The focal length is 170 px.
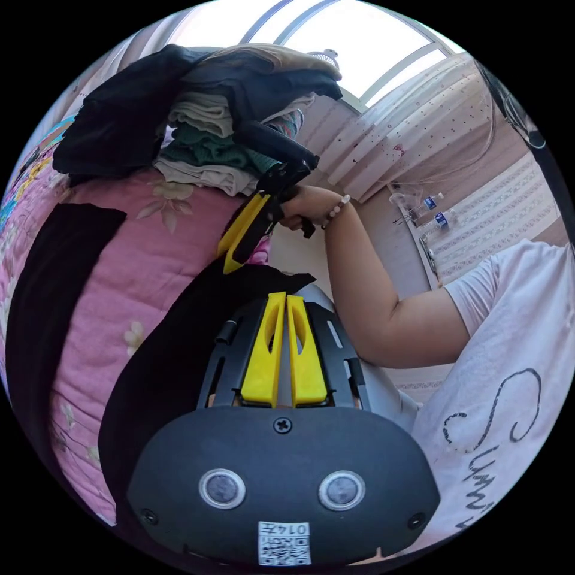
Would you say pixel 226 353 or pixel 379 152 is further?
pixel 379 152

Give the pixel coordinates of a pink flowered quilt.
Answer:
(120, 269)

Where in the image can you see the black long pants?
[162, 353]

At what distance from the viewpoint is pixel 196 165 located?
279mm

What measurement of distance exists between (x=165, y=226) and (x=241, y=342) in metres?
0.29

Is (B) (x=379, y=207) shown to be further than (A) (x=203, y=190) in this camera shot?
Yes

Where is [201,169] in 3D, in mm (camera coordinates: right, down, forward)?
(-191, -269, 279)

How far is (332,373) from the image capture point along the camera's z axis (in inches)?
2.72

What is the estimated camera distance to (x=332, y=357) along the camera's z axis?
7.6 centimetres

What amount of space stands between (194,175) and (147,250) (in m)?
0.21

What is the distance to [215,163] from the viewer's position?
27.6 centimetres

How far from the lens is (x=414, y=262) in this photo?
842 mm

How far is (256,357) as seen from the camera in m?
0.07

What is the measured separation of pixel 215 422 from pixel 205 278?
0.23 metres

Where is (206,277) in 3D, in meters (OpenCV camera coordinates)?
(-0.129, -0.026, 0.243)

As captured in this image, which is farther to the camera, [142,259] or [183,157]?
[183,157]

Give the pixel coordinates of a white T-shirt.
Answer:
[509, 389]

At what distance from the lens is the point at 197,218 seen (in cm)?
27.8

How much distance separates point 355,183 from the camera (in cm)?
120.0

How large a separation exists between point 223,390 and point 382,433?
6.3cm
